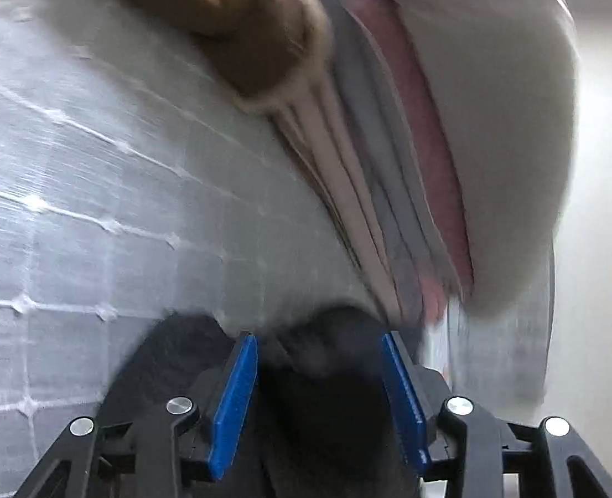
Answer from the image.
Question: How do the grey quilted bedspread at (43, 226) and the fat grey pillow at (503, 115) compare, which is closer to the camera?
Answer: The grey quilted bedspread.

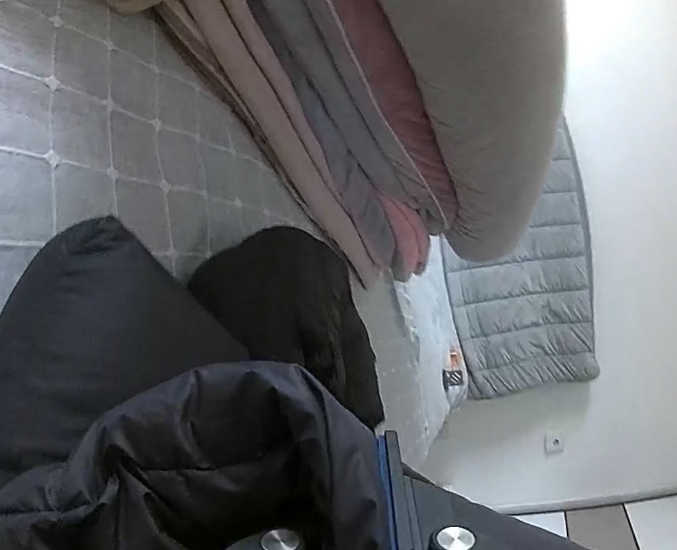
Question: How do pixel (449, 428) and pixel (220, 35) compare, which is closer to the camera?
Answer: Pixel (220, 35).

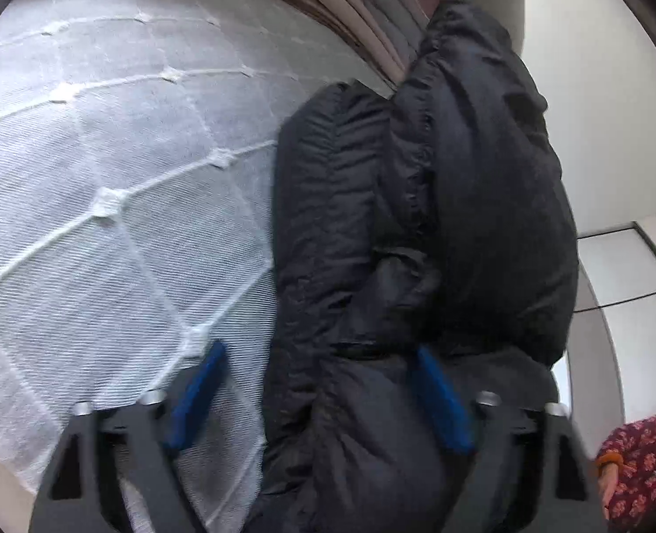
Question: How do pixel (249, 182) and the white quilted mattress at (98, 158) compare, which is closer to the camera?
Answer: The white quilted mattress at (98, 158).

